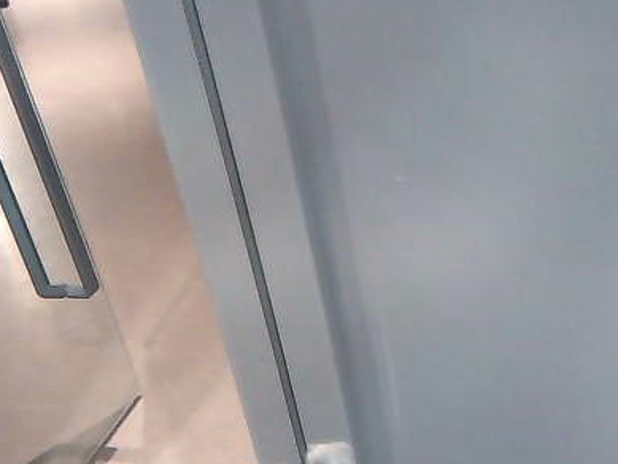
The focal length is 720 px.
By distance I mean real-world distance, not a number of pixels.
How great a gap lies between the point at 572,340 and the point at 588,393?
0.088ft

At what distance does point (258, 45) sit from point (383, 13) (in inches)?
1.69

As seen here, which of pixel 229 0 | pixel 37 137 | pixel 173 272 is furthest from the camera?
pixel 173 272

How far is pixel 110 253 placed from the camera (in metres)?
2.672

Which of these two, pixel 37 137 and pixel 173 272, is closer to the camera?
pixel 37 137

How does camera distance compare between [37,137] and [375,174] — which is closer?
[375,174]

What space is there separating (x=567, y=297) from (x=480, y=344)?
4.0 cm

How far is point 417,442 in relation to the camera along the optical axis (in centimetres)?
32.0

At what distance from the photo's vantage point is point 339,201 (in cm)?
26.8

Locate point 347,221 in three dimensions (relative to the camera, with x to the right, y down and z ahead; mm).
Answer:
(14, -4, 272)

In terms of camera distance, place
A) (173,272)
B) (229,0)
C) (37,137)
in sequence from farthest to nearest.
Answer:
(173,272) > (37,137) > (229,0)

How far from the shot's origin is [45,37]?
536.1 cm

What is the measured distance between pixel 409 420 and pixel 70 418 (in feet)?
5.491

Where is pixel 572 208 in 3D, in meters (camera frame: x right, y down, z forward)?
(0.094, -0.008, 0.251)

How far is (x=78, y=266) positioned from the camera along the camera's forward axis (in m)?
1.613

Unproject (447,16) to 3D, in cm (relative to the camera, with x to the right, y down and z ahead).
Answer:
(4.5, -7.0, 23.0)

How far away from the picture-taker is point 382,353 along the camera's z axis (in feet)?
0.982

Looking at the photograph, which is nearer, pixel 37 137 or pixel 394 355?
pixel 394 355

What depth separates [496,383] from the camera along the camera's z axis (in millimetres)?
296

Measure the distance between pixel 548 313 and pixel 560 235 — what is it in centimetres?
3.4

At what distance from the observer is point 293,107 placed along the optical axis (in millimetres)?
251

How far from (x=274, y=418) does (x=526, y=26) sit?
19.4 cm

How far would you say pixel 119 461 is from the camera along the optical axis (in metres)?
1.729
